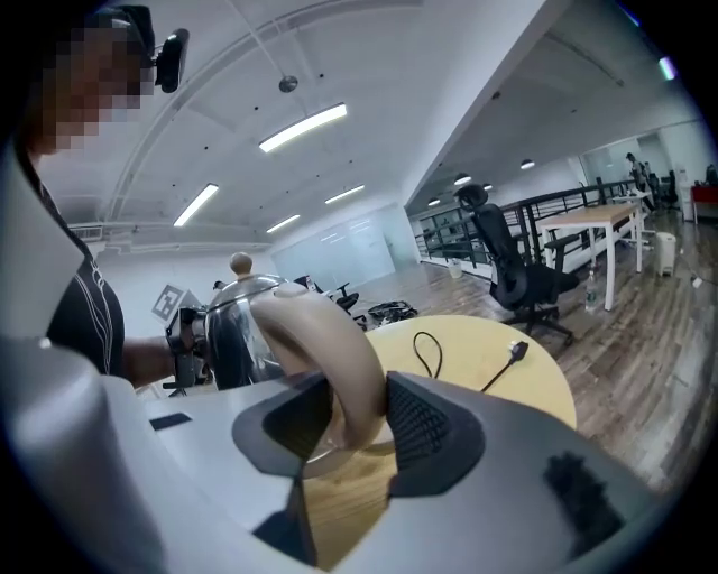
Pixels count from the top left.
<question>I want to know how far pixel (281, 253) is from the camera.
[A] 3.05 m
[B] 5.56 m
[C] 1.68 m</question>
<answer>[B] 5.56 m</answer>
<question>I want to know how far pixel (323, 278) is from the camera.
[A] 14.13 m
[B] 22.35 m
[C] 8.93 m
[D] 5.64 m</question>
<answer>[D] 5.64 m</answer>
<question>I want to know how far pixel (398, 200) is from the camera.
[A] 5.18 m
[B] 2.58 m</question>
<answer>[A] 5.18 m</answer>
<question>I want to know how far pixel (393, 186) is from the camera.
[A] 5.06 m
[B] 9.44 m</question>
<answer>[A] 5.06 m</answer>
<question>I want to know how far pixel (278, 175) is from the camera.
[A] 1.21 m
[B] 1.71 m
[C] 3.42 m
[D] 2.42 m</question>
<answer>[C] 3.42 m</answer>
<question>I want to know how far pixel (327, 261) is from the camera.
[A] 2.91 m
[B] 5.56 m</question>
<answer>[B] 5.56 m</answer>
